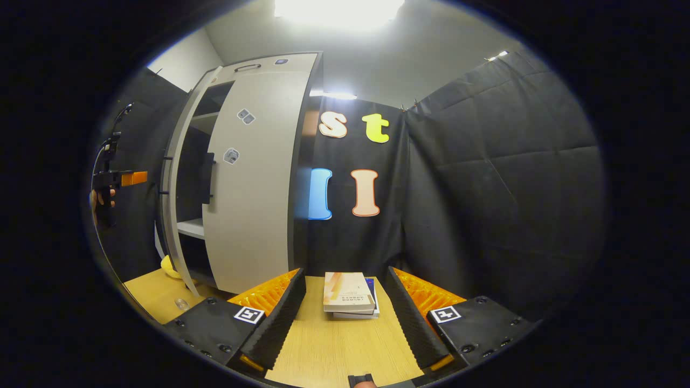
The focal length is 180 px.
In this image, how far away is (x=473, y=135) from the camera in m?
0.582

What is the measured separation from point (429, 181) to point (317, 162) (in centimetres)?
66.4

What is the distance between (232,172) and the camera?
0.386m

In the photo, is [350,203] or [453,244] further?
[350,203]

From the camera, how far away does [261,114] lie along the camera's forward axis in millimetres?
386

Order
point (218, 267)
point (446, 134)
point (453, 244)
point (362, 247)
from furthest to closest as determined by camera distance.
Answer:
1. point (362, 247)
2. point (446, 134)
3. point (453, 244)
4. point (218, 267)

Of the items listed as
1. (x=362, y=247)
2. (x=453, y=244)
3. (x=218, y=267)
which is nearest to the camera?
(x=218, y=267)

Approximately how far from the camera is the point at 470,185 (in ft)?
2.014

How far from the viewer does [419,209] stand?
3.093 ft

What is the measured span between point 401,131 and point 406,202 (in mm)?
611

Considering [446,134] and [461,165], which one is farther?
[446,134]

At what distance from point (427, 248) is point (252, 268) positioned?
0.839 m

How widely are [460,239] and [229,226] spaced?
89.3 centimetres

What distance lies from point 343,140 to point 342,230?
638 mm

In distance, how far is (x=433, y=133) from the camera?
0.865 metres

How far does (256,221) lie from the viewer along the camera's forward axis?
40.5 cm

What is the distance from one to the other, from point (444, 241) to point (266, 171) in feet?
2.725

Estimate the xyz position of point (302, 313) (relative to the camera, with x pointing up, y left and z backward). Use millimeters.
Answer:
(-491, 158, -489)

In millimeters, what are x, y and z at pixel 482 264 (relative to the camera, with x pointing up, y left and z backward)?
(-311, -568, -483)

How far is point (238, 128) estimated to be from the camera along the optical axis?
378mm

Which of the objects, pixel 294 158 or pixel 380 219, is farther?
pixel 380 219

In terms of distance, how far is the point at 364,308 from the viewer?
470mm

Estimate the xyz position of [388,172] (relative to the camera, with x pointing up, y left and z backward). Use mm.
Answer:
(194, -293, -1097)
